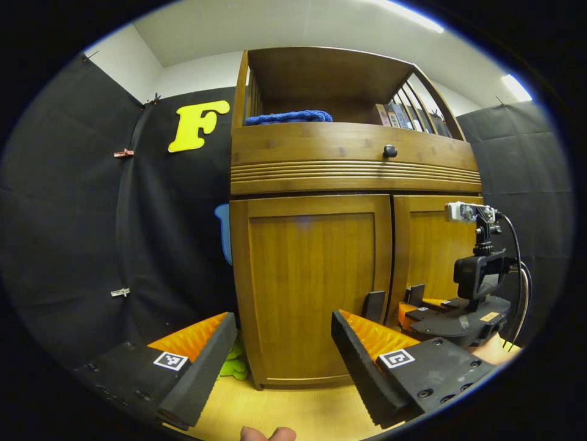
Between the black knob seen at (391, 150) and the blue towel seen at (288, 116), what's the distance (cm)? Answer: 22.1 cm.
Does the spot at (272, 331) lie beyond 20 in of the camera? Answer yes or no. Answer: No.
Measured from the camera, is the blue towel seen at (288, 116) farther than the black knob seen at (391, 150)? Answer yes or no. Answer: Yes.
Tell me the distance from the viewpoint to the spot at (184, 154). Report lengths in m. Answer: 0.715 m.
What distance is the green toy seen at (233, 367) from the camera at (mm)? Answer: 403 mm.
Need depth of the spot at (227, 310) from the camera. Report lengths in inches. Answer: 30.1 in.
